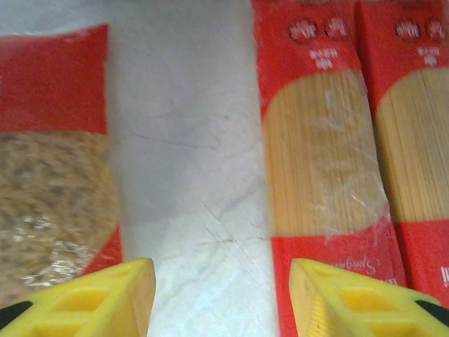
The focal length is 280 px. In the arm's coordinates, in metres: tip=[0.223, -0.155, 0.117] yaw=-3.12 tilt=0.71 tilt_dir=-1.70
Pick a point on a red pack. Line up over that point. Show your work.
Red pack: pixel (59, 231)
Spot straight below the gripper: (203, 256)
Error right in the image ≈ -0.089 m
Error up in the image ≈ 0.017 m
Image right, in the arm's axes = (cos(yaw), sin(yaw)) = (cos(-3.12), sin(-3.12)) = (-1.000, -0.022)
Image up, in the arm's axes = (-sin(yaw), cos(yaw)) = (0.022, -1.000)
Move = error right × image right + error up × image up = -0.089 × (-1.000, -0.022) + 0.017 × (0.022, -1.000) = (0.089, -0.015) m
Target = tip + move = (0.223, -0.155) + (0.089, -0.015) = (0.312, -0.170) m
Distance to move = √(0.089² + (-0.015)²) = 0.090 m
Lined up already (within 0.02 m)? 0.090 ≥ 0.02, so no
